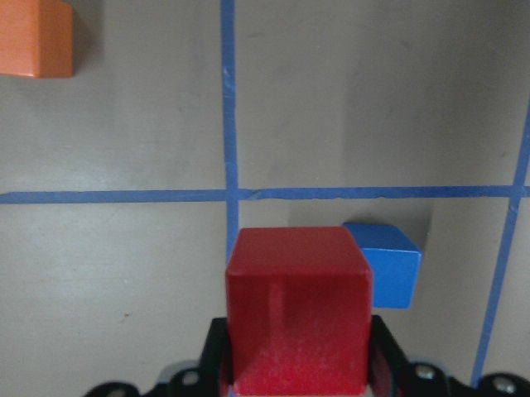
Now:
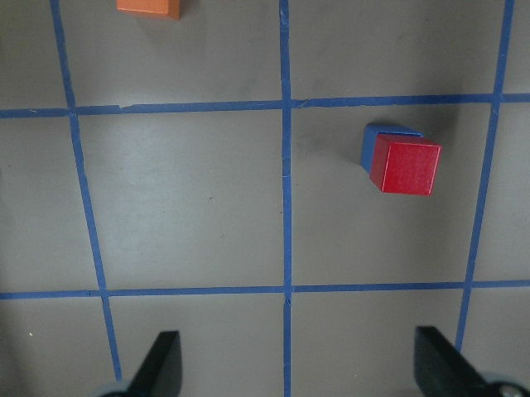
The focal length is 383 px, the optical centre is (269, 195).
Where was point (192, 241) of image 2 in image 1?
[102, 371]
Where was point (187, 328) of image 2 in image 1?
out of view
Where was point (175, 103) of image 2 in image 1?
[70, 191]
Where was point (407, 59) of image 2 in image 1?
[400, 140]
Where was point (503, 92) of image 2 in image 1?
[525, 184]
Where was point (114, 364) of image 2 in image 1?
out of view
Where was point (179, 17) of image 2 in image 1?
[72, 72]
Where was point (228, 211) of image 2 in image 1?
[152, 333]
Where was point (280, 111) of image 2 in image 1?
[223, 204]
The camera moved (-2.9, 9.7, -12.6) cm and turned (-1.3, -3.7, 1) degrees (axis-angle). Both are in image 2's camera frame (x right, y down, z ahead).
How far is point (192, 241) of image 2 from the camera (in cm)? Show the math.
In image 1: (102, 371)
Lens distortion: small
Corrected for the turn = (102, 371) rotated by (1.3, 3.7, -1) degrees = (135, 359)
Parallax in y = 359 - 241 = 118 px
Pixels from centre = 359 - 195 = 164 px
Depth = (focal length · move down - pixels from centre · move ahead) / parallax = (383 · 9.7 - 164 · (-12.6)) / 118 = (3715.1 - (-2066.4)) / 118 = 5781.5 / 118 = 49.0 cm
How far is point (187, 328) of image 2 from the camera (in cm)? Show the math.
In image 1: out of view, so can't triangulate
Depth by eye ≈ 53.0 cm
